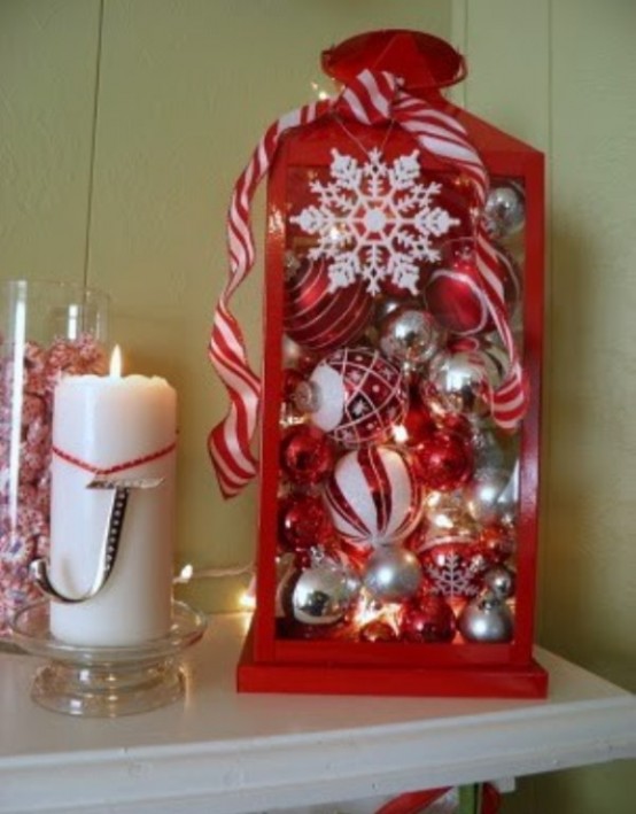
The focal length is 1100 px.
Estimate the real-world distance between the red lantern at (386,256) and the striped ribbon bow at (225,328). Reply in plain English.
The estimated distance from the striped ribbon bow at (225,328) to the red lantern at (386,256) is 4.3 inches.
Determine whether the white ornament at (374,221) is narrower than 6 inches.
Yes.
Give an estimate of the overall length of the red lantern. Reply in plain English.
Tip to tip, the red lantern measures about 16.0 inches.
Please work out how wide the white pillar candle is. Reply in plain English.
A grasp on the white pillar candle requires a jaw opening of about 2.7 inches.
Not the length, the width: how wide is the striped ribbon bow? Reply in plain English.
The striped ribbon bow is roughly 8.2 inches across.
